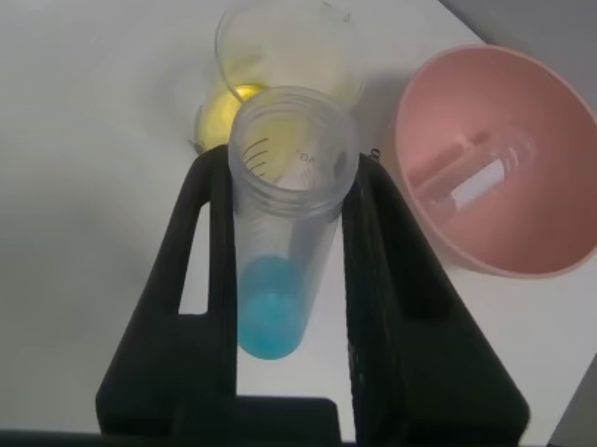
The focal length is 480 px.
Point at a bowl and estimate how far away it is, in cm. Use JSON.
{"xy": [482, 92], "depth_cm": 33.6}
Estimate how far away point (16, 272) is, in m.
0.28
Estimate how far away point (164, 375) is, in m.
0.07
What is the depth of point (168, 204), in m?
0.32
